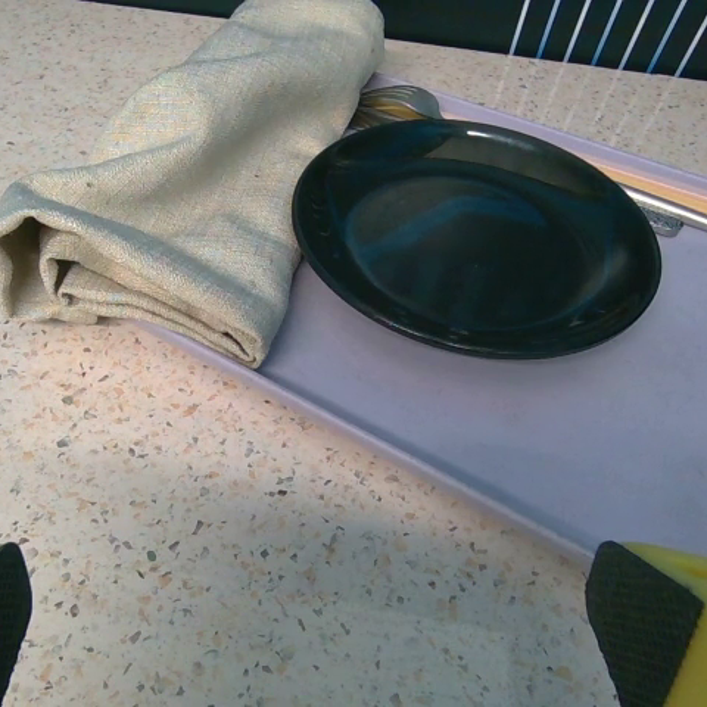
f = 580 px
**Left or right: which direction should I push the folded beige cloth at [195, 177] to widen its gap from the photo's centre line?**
left

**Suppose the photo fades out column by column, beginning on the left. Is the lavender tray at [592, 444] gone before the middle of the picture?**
no

